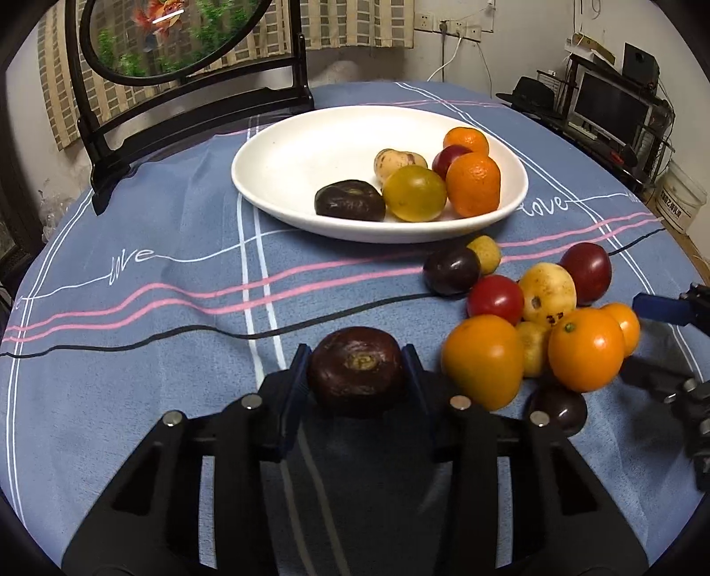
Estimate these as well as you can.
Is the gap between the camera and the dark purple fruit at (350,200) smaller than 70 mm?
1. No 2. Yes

1

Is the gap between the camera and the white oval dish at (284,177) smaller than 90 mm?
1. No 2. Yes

1

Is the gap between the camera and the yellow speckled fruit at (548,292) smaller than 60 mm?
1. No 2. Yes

1

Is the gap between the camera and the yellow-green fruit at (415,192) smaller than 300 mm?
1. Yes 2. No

1

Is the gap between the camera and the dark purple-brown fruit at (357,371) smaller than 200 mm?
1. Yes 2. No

1

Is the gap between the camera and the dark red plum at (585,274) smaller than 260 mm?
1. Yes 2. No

1

